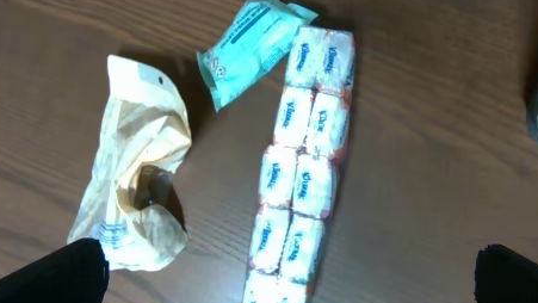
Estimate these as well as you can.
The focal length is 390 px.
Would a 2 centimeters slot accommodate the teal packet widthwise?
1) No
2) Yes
1
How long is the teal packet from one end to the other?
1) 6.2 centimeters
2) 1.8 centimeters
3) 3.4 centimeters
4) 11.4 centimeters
4
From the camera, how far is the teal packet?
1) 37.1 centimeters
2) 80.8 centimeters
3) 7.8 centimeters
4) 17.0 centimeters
1
